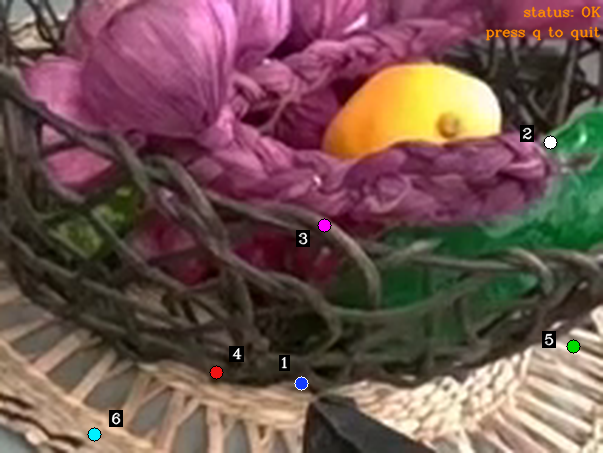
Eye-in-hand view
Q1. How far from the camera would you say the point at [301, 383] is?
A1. Roughly 0.347 meters

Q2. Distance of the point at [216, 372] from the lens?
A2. Roughly 0.321 meters

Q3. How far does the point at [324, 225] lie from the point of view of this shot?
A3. Roughly 0.232 meters

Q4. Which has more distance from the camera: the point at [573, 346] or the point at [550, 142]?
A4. The point at [573, 346]

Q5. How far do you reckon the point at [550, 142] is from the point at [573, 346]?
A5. Roughly 0.165 meters

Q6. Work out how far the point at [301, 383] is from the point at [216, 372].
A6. Roughly 0.040 meters

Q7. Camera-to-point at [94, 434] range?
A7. Roughly 0.291 meters

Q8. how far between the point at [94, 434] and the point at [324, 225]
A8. Roughly 0.113 meters

